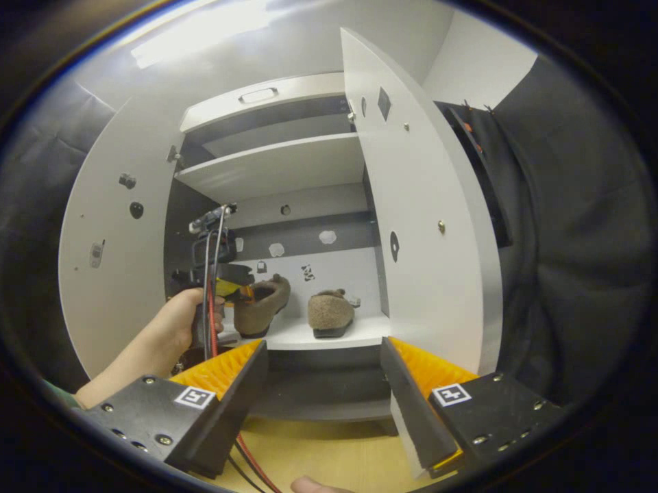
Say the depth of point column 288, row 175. About 0.590 metres.
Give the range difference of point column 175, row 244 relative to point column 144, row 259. About 0.120 metres.
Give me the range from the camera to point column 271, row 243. About 0.670 metres.
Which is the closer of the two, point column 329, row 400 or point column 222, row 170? Point column 329, row 400.
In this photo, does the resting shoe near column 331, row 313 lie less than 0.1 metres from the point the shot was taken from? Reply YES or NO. NO.
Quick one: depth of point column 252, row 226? About 0.678 metres.
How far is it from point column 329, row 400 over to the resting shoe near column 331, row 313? About 0.251 metres.
